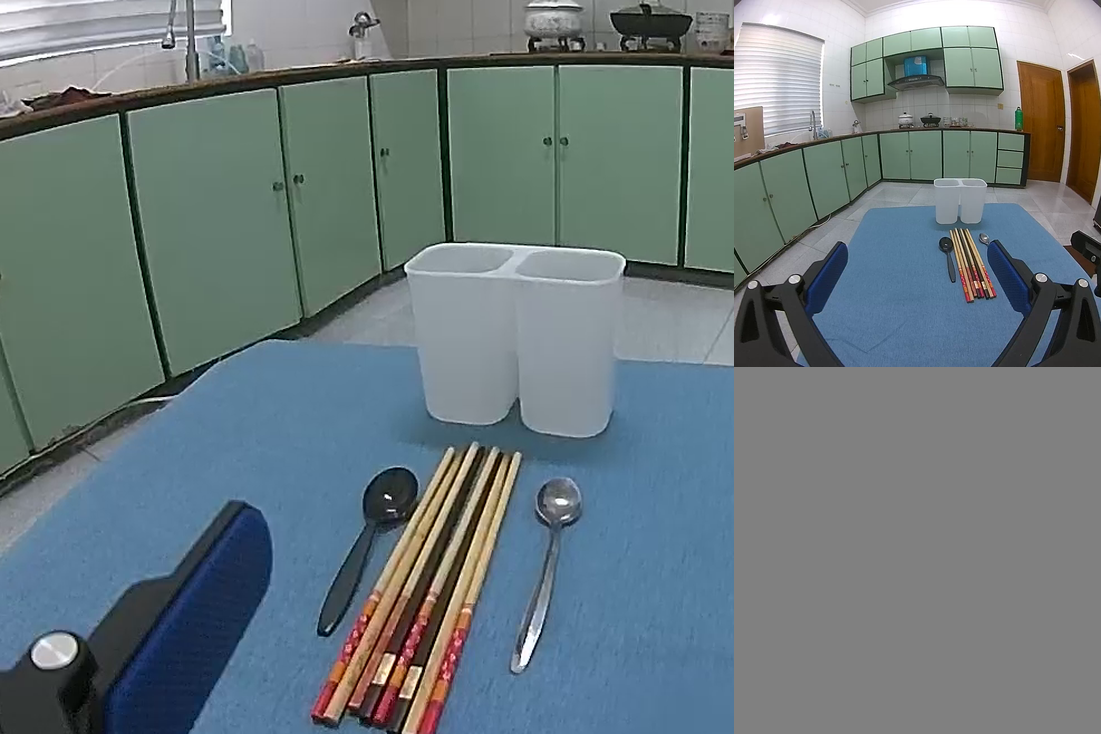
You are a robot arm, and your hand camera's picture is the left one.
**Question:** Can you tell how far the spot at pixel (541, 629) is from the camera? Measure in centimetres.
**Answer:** approx. 32.0 centimetres

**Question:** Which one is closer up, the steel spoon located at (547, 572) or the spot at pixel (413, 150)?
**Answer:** the steel spoon located at (547, 572)

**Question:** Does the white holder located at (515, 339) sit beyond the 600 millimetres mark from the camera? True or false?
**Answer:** false

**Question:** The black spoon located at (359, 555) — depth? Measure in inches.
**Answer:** approx. 15.1 inches

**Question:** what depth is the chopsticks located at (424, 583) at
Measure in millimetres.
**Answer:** approx. 362 millimetres

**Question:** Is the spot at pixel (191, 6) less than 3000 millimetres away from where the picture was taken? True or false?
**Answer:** true

